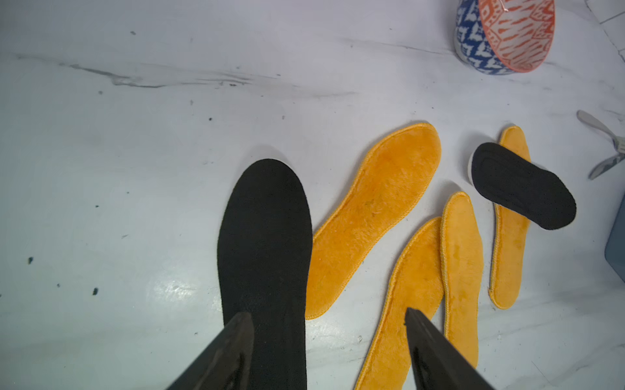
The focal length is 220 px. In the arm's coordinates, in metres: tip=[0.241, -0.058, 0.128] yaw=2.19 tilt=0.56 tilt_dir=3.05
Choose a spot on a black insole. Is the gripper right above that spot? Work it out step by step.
Black insole: pixel (265, 233)
Spot straight below the gripper: (277, 251)
Offset right in the picture ~ -0.010 m
Offset up in the picture ~ 0.016 m
Picture right, in the arm's axes = (cos(yaw), sin(yaw)) = (cos(2.19), sin(2.19)) = (-0.580, 0.814)
Picture up, in the arm's axes = (-sin(yaw), cos(yaw)) = (-0.814, -0.580)
Move = offset right * picture right + offset up * picture up = -0.010 * (-0.580, 0.814) + 0.016 * (-0.814, -0.580) = (-0.007, -0.017) m
Target = tip + move = (0.241, -0.058) + (-0.007, -0.017) = (0.234, -0.075) m
Length of the move = sqrt((-0.007)**2 + (-0.017)**2) = 0.018 m
Lined up (within 0.02 m)? 0.018 < 0.02, so yes
